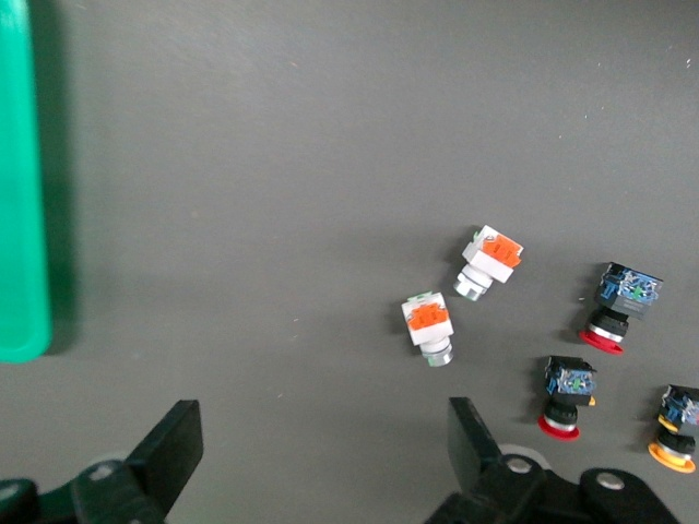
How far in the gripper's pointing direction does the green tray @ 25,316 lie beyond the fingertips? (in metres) 0.236 m.
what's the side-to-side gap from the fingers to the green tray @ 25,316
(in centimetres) Left: 30.2 cm.
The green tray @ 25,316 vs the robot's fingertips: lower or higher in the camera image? Higher.
